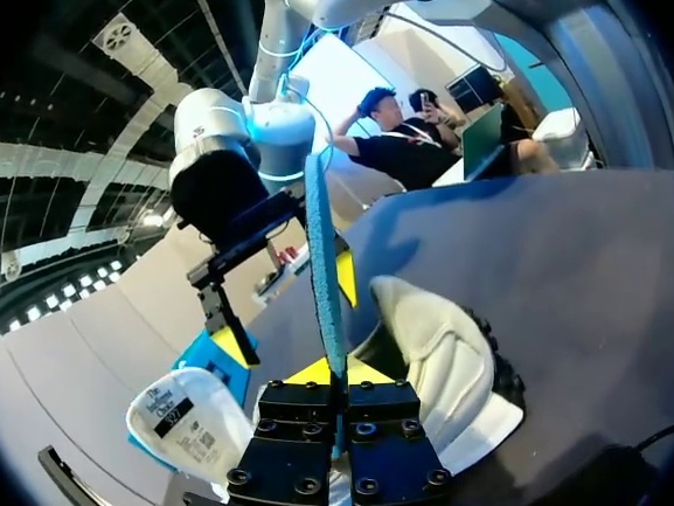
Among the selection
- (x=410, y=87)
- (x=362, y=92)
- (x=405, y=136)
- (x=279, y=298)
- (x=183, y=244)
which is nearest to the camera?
(x=279, y=298)

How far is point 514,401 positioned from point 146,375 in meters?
2.546

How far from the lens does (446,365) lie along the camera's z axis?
0.095m

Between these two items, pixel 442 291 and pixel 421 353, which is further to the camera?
pixel 442 291

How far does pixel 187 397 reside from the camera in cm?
11.7

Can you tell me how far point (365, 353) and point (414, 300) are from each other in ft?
0.193

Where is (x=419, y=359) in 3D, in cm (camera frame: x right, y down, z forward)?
(3.6, 4.5, 9.5)

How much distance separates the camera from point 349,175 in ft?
6.556

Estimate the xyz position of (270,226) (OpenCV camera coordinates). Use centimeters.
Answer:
(-5.6, -2.3, 20.3)

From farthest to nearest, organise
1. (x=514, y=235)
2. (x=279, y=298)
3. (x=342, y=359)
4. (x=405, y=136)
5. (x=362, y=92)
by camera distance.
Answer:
(x=362, y=92) → (x=405, y=136) → (x=279, y=298) → (x=514, y=235) → (x=342, y=359)

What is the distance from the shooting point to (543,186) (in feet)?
0.793

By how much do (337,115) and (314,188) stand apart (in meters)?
1.796

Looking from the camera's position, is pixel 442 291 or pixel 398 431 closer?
pixel 398 431

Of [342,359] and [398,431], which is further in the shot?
[342,359]

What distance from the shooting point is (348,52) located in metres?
1.292

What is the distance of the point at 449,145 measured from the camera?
4.328 feet

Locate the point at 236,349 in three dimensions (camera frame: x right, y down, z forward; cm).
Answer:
(-7.3, 7.0, 15.9)

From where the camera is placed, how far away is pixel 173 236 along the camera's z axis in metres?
2.241

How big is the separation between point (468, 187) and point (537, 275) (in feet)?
1.015

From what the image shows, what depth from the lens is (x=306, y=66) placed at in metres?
1.441

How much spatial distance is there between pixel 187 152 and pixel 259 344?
59.1 cm

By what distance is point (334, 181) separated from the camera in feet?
6.749

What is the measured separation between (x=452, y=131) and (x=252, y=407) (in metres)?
1.710
